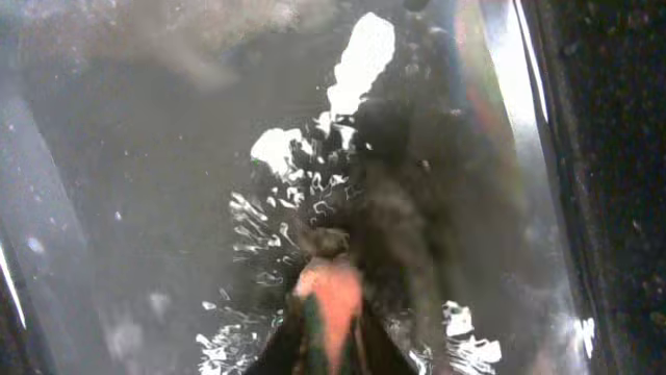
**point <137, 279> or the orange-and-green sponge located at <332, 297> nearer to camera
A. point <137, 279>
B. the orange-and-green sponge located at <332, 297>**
B

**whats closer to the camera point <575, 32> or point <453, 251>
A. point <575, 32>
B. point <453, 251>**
A

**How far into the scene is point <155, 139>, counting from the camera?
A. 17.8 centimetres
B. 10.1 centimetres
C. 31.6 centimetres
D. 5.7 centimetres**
B

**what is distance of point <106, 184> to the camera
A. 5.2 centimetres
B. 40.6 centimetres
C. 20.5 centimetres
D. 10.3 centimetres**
D

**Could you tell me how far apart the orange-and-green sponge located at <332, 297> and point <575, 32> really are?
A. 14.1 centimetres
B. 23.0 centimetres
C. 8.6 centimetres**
C

